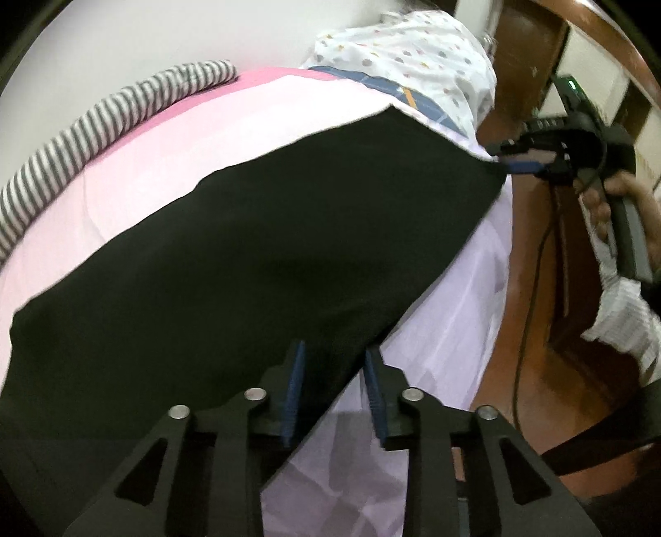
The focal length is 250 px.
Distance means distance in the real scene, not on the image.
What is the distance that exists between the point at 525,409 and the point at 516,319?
14.75 inches

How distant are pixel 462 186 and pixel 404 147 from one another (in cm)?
7.7

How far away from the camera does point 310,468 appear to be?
103 millimetres

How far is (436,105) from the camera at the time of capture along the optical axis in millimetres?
490

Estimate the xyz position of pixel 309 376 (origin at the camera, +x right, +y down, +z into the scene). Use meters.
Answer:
(-0.011, 0.048, 0.121)

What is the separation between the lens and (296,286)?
14.4 centimetres

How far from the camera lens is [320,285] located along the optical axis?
146 millimetres

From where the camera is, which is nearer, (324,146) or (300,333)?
(300,333)

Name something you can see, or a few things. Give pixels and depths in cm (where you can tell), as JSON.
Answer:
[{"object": "striped garment", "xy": [104, 137]}, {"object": "black pants", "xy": [248, 257], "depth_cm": 14.9}, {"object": "pink bedsheet", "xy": [186, 145], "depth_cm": 23.7}, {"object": "dotted white cloth", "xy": [414, 54]}]

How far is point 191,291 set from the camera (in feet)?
0.443

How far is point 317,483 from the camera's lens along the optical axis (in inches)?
3.90

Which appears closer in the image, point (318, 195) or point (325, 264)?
point (325, 264)

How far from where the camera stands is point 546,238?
3.669 feet

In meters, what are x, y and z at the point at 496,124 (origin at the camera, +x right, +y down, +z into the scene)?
(1.754, -1.650, 1.895)

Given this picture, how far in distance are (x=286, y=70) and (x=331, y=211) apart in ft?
1.674

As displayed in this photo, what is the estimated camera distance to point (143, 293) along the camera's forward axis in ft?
0.426

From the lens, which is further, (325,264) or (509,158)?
(509,158)

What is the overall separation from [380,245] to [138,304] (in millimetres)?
162
